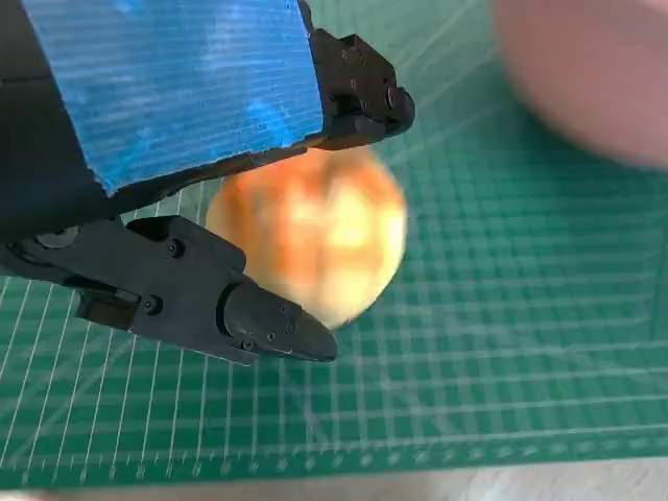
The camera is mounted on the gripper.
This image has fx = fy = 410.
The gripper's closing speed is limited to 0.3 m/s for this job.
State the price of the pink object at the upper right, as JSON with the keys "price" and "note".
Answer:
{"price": null, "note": "The price can't be told from the photo."}
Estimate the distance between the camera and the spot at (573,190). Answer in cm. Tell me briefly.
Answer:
Somewhere near 19.4cm.
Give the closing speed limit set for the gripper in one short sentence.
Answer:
The gripper's closing speed is limited to 0.3 m/s.
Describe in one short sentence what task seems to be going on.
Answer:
The gripper seems to be picking up or placing a round, golden-orange item on a green mat near a pink container.
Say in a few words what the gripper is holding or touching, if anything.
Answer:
Possibly a round golden-orange item; contact is unclear.
